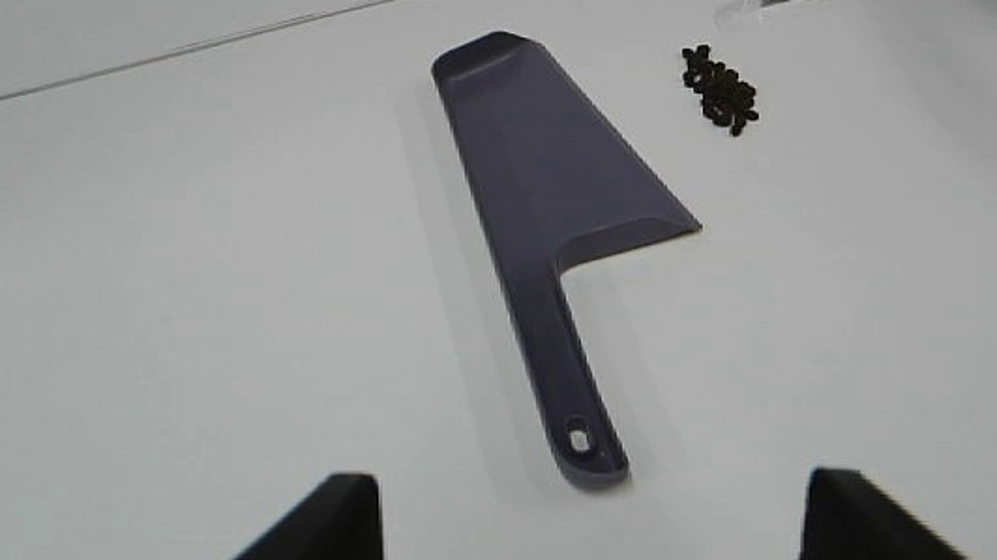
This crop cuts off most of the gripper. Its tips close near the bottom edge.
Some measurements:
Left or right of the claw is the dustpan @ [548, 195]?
left
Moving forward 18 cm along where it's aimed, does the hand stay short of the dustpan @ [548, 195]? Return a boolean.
true
